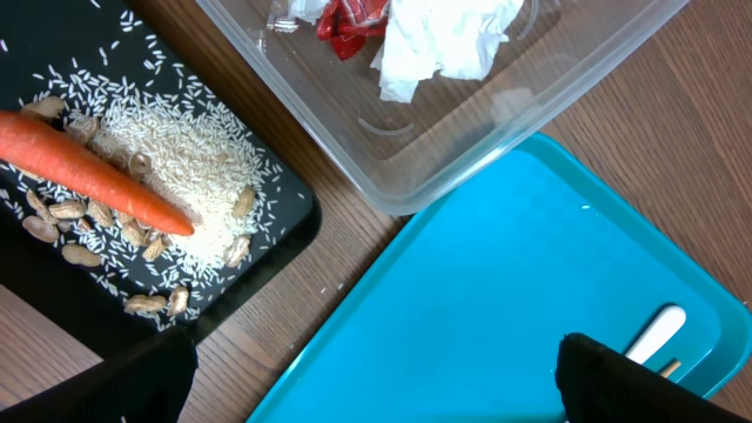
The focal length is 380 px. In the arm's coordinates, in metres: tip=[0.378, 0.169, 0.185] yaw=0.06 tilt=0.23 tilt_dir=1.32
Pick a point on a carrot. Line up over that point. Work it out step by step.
Carrot: at (38, 147)
Where the gripper would land: (358, 196)
Offset right in the picture ~ -0.192 m
Offset up in the picture ~ 0.038 m
Picture right, in the arm's axes = (cos(yaw), sin(yaw)) = (cos(0.06), sin(0.06)) = (0.998, 0.060)
Picture up, in the arm's axes = (-sin(yaw), cos(yaw)) = (-0.060, 0.998)
Move = offset right * picture right + offset up * picture up = -0.192 * (0.998, 0.060) + 0.038 * (-0.060, 0.998) = (-0.194, 0.026) m
Goal = tip + move = (0.378, 0.169) + (-0.194, 0.026) = (0.184, 0.195) m
Length of the move = sqrt((-0.194)**2 + 0.026**2) = 0.196 m
Lined up to begin with (within 0.02 m)? 0.196 >= 0.02, so no
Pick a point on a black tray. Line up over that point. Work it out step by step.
Black tray: at (76, 27)
Where the gripper would land: (358, 196)
Offset right in the picture ~ -0.177 m
Offset up in the picture ~ 0.110 m
Picture right, in the arm's axes = (cos(yaw), sin(yaw)) = (cos(0.06), sin(0.06)) = (0.998, 0.060)
Picture up, in the arm's axes = (-sin(yaw), cos(yaw)) = (-0.060, 0.998)
Move = offset right * picture right + offset up * picture up = -0.177 * (0.998, 0.060) + 0.110 * (-0.060, 0.998) = (-0.183, 0.099) m
Goal = tip + move = (0.378, 0.169) + (-0.183, 0.099) = (0.195, 0.268) m
Length of the move = sqrt((-0.183)**2 + 0.099**2) = 0.208 m
Lined up to begin with (within 0.02 m)? 0.208 >= 0.02, so no
